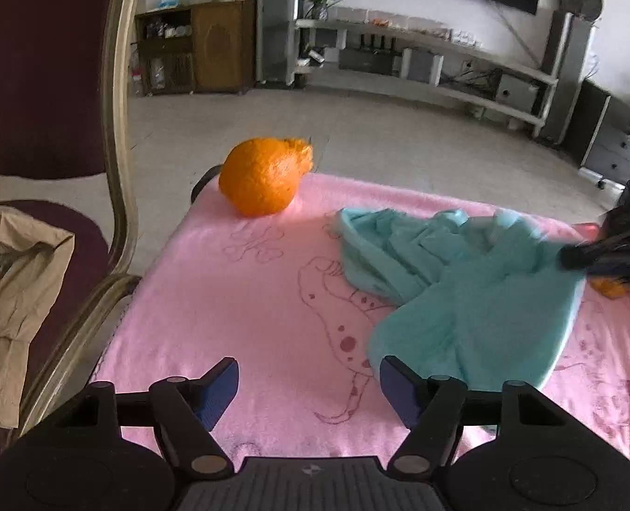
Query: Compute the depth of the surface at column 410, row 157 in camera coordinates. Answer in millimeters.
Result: 1481 millimeters
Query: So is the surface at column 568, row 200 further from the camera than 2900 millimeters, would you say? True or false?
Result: False
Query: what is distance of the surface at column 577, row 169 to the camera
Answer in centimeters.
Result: 173.7 centimeters
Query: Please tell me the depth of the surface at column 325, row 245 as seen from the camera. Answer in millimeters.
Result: 390 millimeters
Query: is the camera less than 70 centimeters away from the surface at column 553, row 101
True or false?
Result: False
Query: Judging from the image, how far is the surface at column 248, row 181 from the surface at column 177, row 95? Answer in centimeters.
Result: 214.6 centimeters
